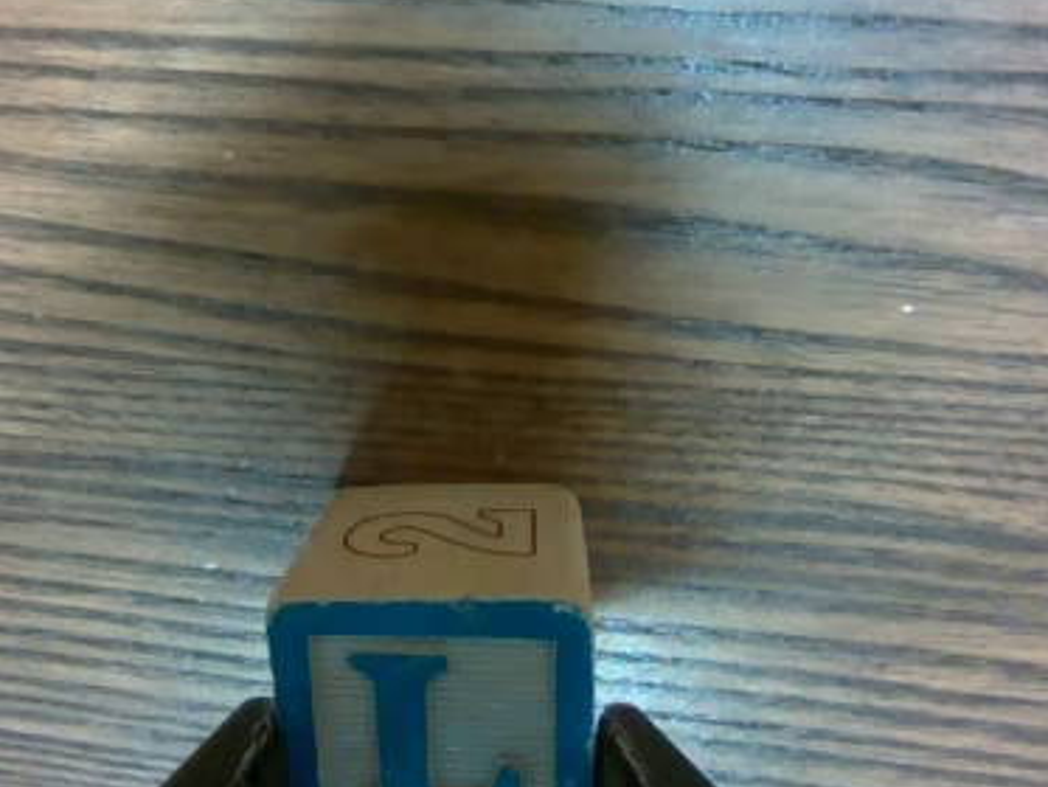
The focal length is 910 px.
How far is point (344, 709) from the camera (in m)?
0.09
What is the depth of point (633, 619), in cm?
11.3
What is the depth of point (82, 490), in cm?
11.6
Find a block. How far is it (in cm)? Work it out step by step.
Location: (431, 602)
Edge pixels: (276, 675), (591, 675)
Span in pixels = 591 - 276 = 315 px
Physical span ~ 2.9 cm
Distance = focal length * physical span / span in pixels = 910 * 2.9 / 315 = 8.4 cm
